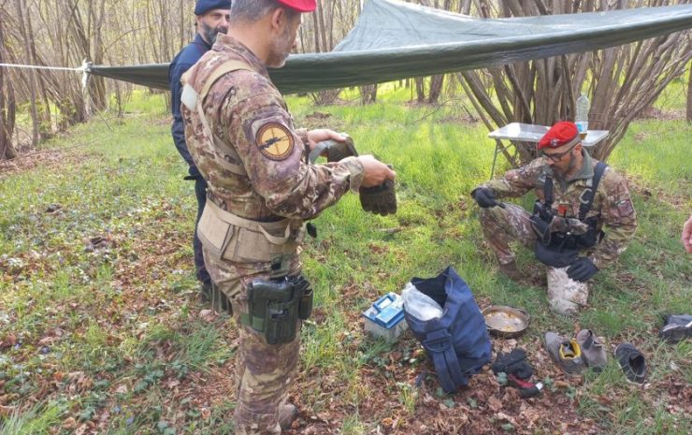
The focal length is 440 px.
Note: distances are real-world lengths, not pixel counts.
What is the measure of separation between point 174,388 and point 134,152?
5899 mm

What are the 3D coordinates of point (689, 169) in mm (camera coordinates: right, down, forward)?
(4067, -564, 5246)

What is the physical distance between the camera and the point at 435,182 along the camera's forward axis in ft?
17.0

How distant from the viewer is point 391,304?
9.89 ft

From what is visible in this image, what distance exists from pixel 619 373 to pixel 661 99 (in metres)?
9.72

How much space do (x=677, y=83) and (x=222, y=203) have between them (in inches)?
497

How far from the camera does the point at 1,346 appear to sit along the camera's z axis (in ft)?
9.35

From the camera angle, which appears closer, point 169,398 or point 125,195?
point 169,398

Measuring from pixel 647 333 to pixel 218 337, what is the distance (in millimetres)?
2854

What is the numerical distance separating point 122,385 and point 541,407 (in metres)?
2.38

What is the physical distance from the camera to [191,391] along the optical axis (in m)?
2.59

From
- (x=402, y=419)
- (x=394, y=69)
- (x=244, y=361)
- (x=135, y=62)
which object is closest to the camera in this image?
(x=244, y=361)

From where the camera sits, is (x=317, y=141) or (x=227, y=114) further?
(x=317, y=141)

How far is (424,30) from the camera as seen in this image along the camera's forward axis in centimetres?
374

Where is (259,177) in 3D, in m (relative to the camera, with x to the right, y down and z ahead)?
(-0.28, -0.13, 1.44)

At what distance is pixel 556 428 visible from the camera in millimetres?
2281

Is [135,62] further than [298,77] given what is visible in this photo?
Yes

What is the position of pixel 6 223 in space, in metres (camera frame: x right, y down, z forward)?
(-3.43, 0.06, 4.47)

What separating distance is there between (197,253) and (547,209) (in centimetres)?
266

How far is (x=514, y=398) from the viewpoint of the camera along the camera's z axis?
2461mm

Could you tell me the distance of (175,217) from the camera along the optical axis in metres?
4.77

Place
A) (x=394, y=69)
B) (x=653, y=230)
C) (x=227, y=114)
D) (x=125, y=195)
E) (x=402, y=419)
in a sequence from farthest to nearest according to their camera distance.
1. (x=125, y=195)
2. (x=653, y=230)
3. (x=394, y=69)
4. (x=402, y=419)
5. (x=227, y=114)

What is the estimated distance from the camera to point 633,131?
7.23m
